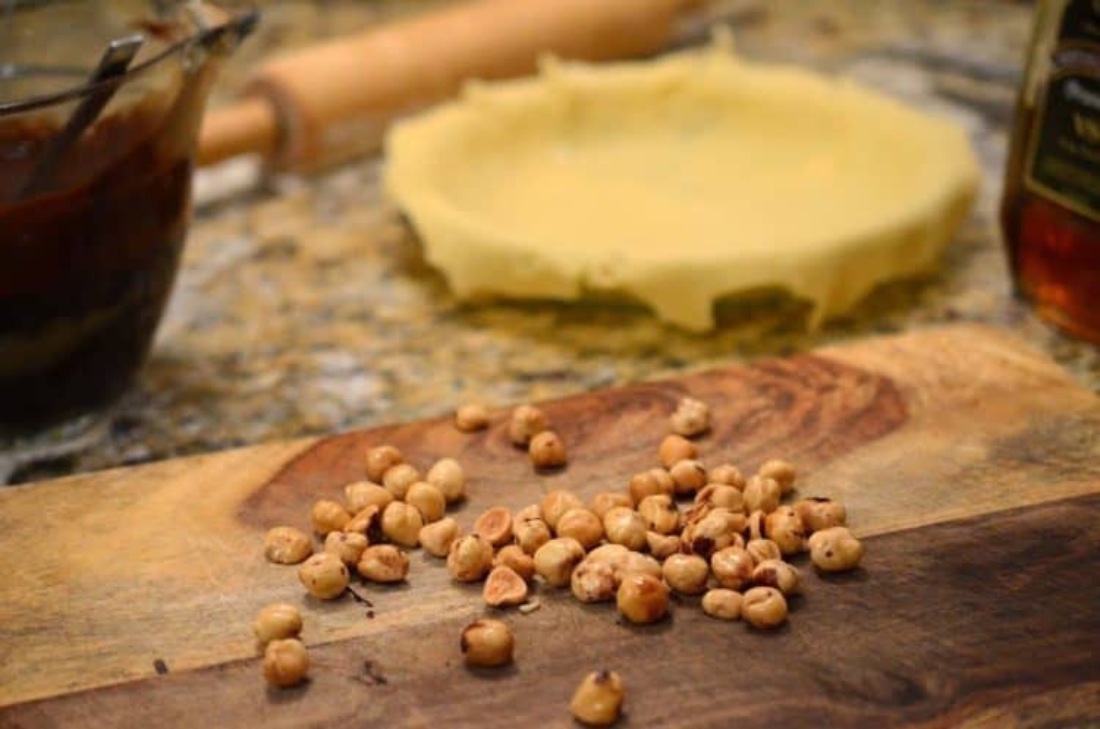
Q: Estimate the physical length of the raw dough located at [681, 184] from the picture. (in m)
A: 0.260
